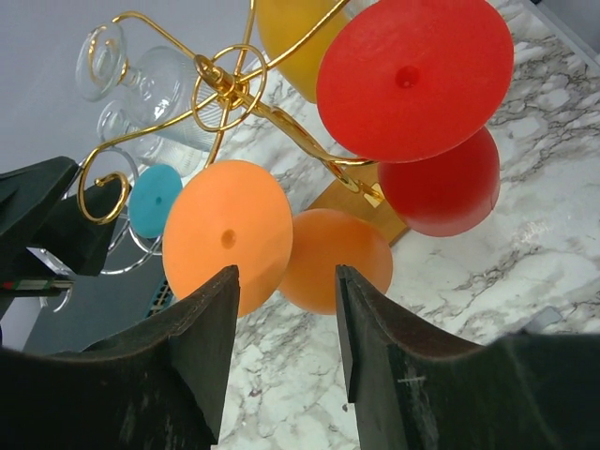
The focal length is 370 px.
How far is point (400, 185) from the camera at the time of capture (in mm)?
236

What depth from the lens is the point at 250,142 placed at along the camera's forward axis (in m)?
0.631

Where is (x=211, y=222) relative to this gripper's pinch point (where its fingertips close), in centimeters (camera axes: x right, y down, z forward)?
(-3.6, -2.2, 2.0)

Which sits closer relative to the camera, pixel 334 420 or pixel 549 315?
pixel 549 315

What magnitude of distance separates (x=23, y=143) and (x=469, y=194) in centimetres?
72.1

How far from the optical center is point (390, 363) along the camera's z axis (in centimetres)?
6.3

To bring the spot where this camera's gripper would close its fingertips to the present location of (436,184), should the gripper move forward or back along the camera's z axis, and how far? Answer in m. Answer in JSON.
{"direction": "forward", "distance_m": 0.073}

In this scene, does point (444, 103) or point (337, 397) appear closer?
point (444, 103)

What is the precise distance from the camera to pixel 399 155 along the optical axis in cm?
13.9

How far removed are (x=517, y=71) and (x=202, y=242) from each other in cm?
45.2

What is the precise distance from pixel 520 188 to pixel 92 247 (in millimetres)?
437

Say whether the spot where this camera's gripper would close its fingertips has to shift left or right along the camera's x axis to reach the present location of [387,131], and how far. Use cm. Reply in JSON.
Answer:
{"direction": "right", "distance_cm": 3.8}

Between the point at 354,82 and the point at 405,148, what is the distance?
36 mm

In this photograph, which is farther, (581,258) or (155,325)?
(581,258)

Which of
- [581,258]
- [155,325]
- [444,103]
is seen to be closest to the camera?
[155,325]

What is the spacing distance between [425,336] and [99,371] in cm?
6.0

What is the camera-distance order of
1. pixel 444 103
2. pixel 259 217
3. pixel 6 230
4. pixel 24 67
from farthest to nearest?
pixel 24 67 > pixel 6 230 > pixel 259 217 > pixel 444 103

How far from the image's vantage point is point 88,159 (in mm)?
238

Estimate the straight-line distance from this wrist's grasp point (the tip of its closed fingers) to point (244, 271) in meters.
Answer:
0.026

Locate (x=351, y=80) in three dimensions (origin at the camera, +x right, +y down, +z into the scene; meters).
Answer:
(0.020, -0.061, 0.151)

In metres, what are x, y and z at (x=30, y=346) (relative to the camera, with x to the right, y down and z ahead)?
(-0.596, 0.260, 0.794)

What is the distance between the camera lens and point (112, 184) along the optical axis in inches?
10.71

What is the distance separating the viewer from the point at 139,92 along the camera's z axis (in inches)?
10.31

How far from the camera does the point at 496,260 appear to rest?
42.0cm

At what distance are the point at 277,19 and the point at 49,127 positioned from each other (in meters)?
0.530

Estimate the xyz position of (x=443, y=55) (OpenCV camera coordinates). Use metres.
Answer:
(0.053, -0.065, 0.137)

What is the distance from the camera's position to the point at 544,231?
40.1 cm
